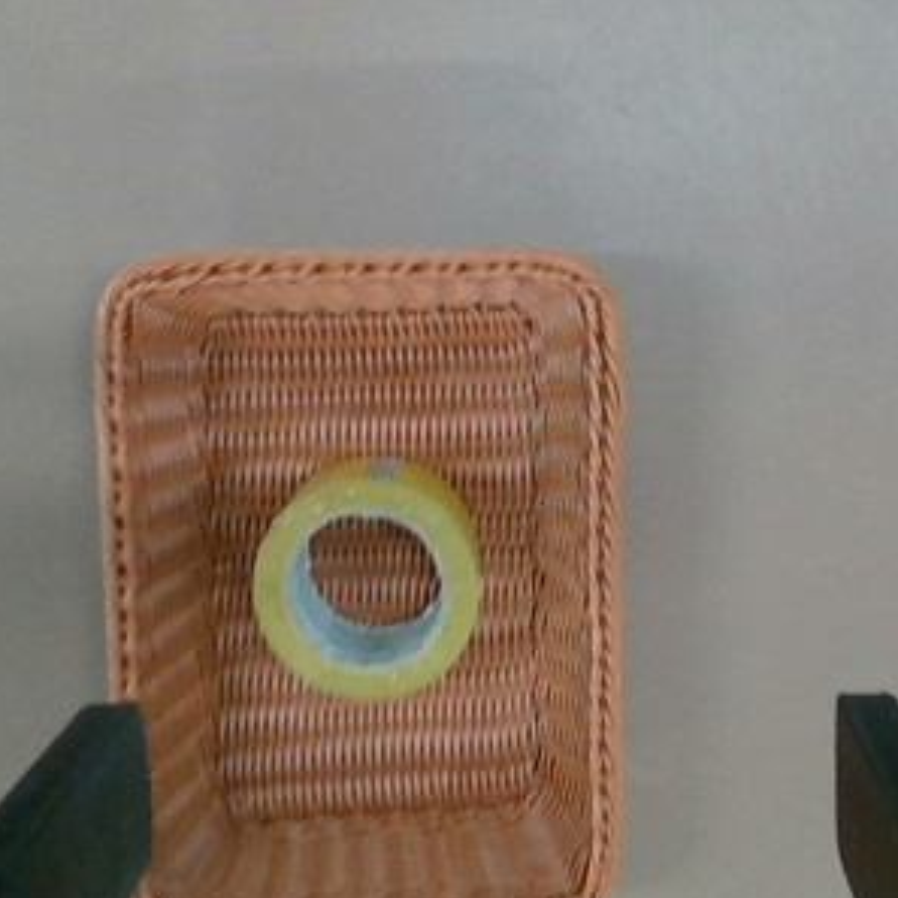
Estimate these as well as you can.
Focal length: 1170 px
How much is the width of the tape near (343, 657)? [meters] 0.109m
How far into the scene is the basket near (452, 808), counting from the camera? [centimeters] 63.1cm
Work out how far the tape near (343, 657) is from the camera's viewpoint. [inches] 22.9in
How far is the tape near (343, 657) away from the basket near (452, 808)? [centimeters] 12.0cm
